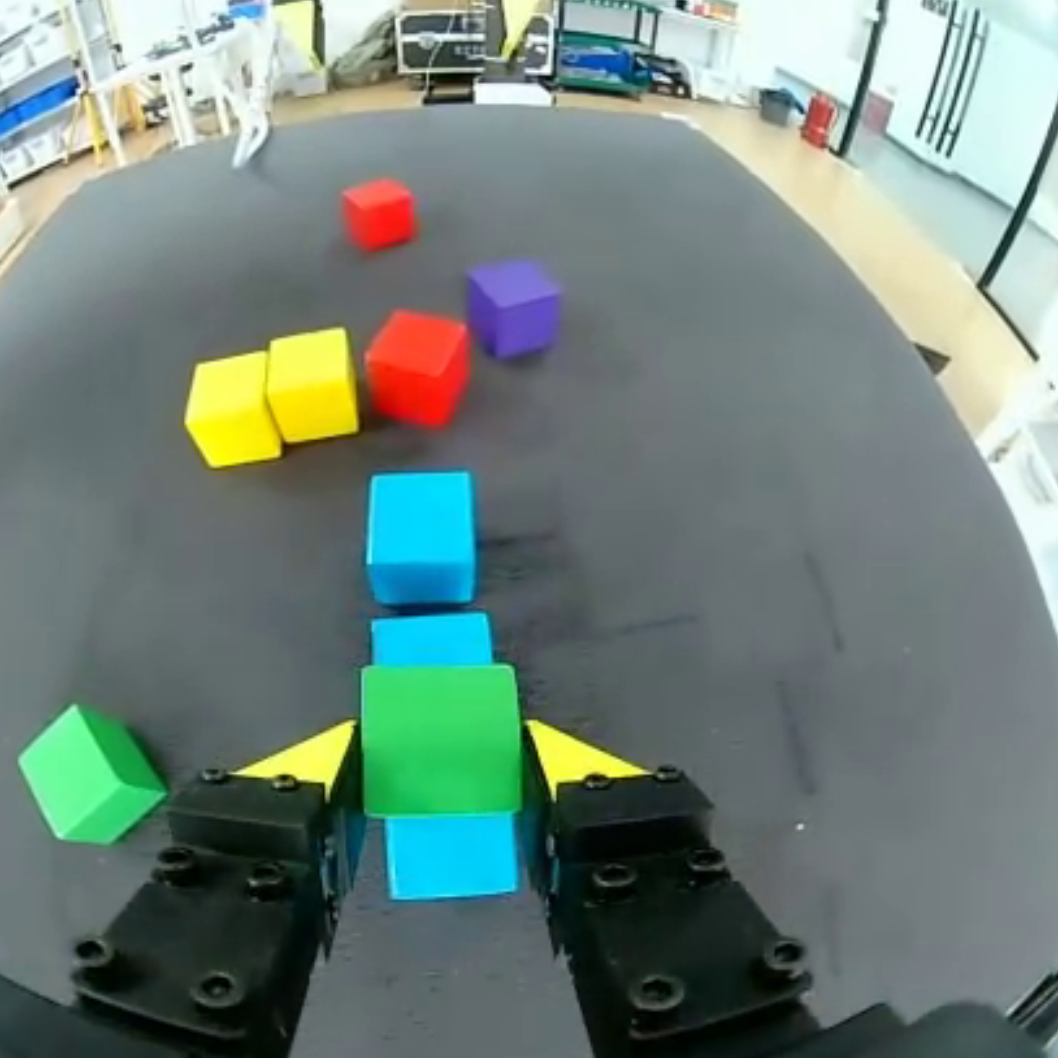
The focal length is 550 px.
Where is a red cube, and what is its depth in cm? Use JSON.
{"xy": [419, 365], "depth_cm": 19.0}
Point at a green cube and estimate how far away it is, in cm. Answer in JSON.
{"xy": [440, 723], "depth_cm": 9.5}
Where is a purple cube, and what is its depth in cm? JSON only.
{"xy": [510, 295], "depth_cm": 21.1}
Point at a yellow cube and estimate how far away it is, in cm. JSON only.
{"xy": [227, 417], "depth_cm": 18.2}
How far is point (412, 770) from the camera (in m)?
0.090
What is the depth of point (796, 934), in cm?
11.3
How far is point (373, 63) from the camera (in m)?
2.659
